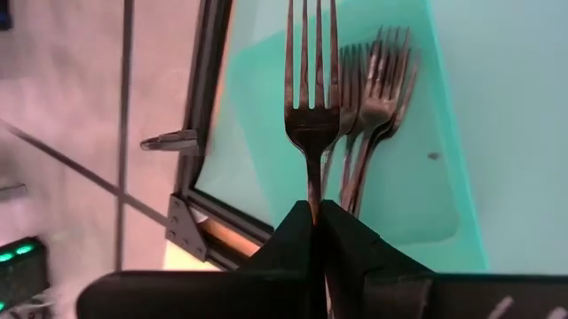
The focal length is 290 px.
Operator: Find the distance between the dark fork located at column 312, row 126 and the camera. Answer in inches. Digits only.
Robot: 4.3
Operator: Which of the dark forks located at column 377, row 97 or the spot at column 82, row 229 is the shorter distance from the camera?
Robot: dark forks located at column 377, row 97
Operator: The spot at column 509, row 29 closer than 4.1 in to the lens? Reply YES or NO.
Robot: NO
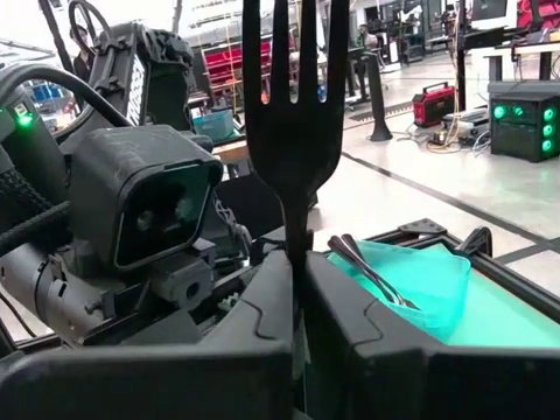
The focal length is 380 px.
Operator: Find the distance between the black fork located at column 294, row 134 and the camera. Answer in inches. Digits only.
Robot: 3.8
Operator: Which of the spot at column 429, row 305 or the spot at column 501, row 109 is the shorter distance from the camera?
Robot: spot at column 429, row 305
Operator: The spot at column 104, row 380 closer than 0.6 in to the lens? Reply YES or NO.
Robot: NO
